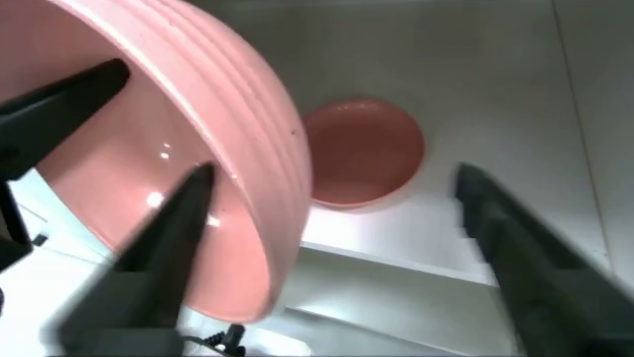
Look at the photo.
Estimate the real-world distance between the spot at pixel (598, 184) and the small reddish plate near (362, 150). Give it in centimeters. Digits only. 21.7
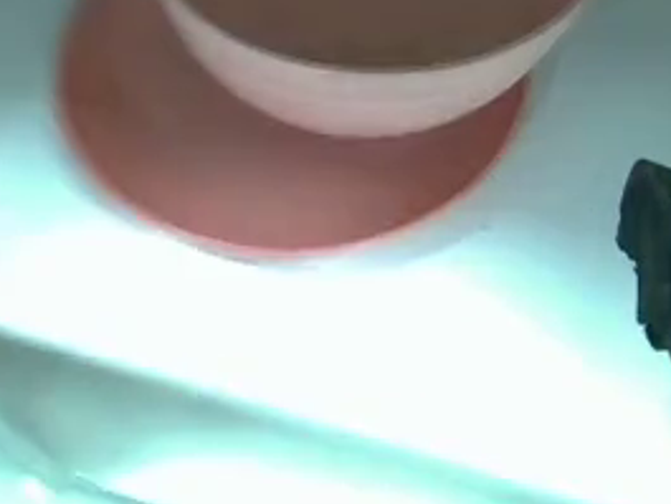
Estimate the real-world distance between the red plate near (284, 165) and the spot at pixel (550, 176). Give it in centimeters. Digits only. 8.3
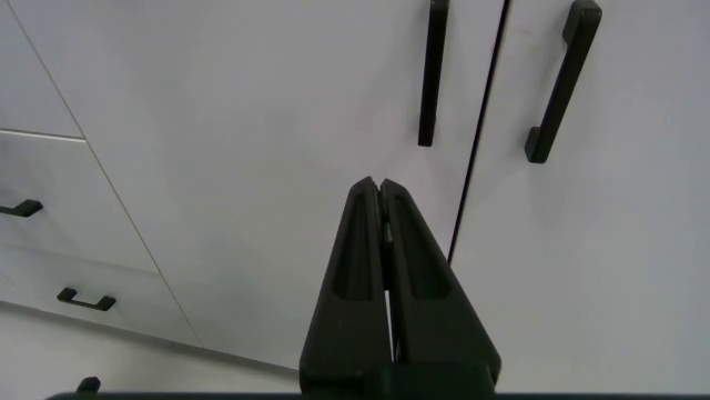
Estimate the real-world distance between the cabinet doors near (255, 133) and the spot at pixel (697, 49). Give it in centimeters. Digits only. 29.9
